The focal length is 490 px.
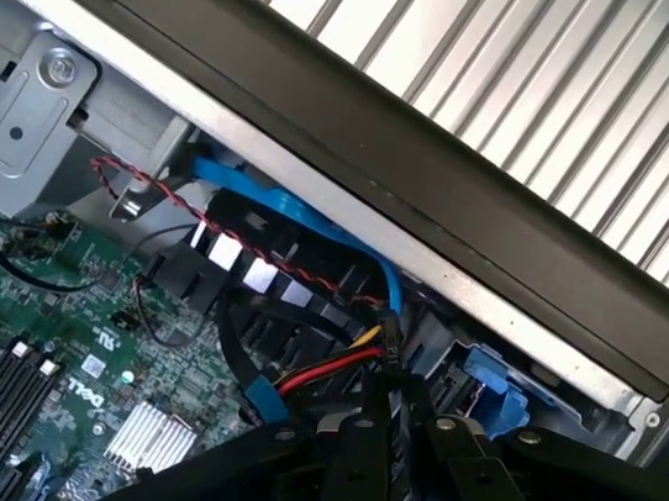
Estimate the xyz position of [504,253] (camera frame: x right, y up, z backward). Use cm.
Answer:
(5.8, -0.1, -16.4)

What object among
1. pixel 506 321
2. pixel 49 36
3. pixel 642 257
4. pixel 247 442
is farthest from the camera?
pixel 642 257

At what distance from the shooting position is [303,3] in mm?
334

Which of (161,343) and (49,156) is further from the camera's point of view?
(161,343)

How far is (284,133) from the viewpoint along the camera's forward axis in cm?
16.7

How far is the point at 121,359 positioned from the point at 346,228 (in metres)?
0.23

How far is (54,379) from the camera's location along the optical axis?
32.8cm

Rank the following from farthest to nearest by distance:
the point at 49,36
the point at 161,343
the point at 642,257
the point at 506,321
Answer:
the point at 642,257 → the point at 161,343 → the point at 49,36 → the point at 506,321

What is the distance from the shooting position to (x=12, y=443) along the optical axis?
0.33 meters

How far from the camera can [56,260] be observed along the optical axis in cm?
32.8

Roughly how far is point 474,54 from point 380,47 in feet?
0.22

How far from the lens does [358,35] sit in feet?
1.10

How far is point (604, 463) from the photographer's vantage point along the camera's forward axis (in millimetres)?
89

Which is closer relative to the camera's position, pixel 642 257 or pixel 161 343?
pixel 161 343

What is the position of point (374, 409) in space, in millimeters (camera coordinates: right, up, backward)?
(10, -38, -115)

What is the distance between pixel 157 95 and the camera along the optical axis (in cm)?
16.8

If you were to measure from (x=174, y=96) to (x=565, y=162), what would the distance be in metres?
0.28

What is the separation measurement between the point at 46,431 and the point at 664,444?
43.4cm

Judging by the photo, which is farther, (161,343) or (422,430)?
(161,343)

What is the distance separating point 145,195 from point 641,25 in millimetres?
349

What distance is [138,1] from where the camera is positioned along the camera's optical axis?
0.541 feet

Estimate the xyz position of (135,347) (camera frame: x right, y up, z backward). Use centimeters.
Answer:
(-13.3, -6.5, -32.9)

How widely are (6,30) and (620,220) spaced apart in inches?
15.13
